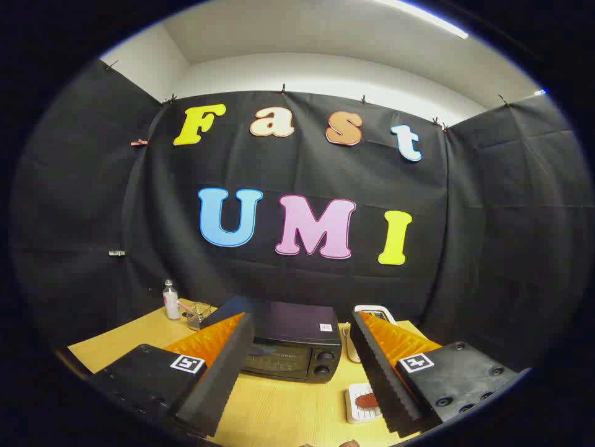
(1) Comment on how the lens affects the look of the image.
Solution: Strong fisheye distortion with dark corners
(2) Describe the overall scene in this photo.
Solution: A fisheye view shows a two-jawed gripper with orange inner parts reaching over a light wooden table. Various items sit on the table, including a dark appliance with knobs and a bottle. Behind it, black cloth hangs as a backdrop with large colourful letters on it.
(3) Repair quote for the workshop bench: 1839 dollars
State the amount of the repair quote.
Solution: The repair quote is 1839 dollars.
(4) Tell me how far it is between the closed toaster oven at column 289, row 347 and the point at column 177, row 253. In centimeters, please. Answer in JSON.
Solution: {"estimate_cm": 79.4}
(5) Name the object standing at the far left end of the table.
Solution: It is a small bottle with a pale label.
